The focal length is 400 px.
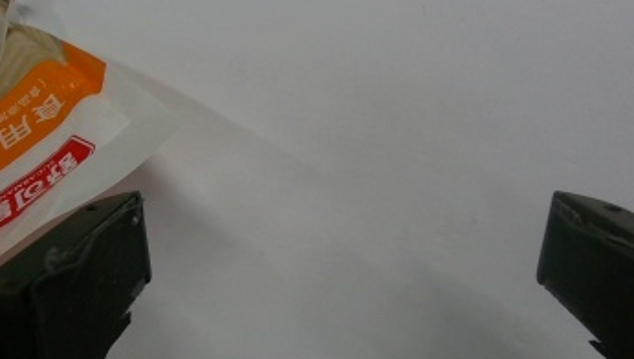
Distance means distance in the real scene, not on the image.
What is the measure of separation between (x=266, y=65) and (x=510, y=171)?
0.114 meters

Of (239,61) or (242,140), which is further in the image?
(239,61)

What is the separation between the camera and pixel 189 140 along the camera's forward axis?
0.551 feet

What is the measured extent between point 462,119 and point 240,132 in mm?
90

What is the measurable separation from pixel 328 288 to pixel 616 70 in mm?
146

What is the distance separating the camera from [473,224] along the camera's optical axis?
0.455 feet

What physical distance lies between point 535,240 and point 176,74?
0.547 ft

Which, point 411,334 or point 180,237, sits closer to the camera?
point 411,334

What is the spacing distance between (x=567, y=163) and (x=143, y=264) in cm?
14.4

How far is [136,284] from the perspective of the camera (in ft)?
0.270

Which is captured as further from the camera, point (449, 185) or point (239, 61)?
point (239, 61)

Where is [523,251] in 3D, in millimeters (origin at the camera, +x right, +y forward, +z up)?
(68, 133, -24)

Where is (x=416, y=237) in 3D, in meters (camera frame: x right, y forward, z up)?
(0.034, 0.138, -0.020)

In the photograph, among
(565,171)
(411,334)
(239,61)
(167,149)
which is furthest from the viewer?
(239,61)

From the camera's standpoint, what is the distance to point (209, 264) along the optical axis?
140 mm

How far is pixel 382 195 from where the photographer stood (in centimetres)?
14.7

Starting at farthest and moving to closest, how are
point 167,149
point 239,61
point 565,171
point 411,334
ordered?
point 239,61, point 167,149, point 565,171, point 411,334

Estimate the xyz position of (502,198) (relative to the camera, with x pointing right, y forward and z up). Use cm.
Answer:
(6.6, 14.2, -0.7)

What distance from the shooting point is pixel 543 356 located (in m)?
0.118

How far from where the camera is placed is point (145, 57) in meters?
0.197

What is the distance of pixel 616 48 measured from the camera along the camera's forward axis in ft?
0.557

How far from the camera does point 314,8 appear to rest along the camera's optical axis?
20.5cm

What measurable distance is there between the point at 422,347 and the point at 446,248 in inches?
1.31
